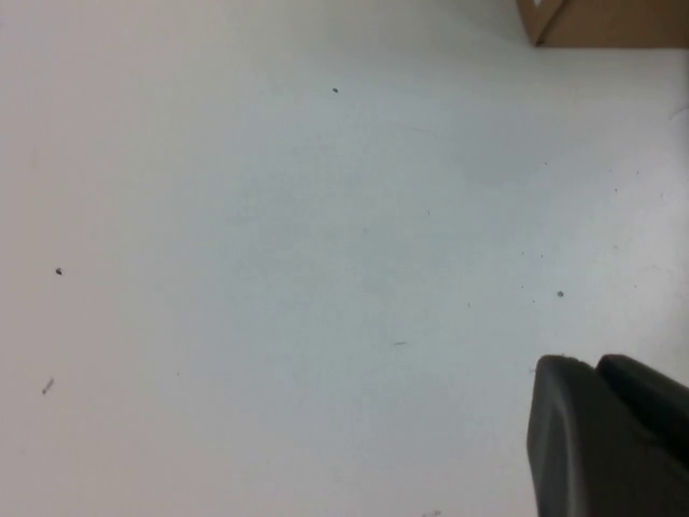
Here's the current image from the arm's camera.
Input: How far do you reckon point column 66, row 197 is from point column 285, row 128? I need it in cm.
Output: approximately 11.3cm
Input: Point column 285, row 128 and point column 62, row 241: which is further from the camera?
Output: point column 285, row 128
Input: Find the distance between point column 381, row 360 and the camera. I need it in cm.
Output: approximately 30.9cm
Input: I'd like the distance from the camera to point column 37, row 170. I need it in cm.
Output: approximately 30.6cm
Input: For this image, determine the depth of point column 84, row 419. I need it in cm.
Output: approximately 27.3cm
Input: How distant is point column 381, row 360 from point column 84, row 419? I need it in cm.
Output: approximately 13.2cm
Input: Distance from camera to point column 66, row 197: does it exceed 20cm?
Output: yes
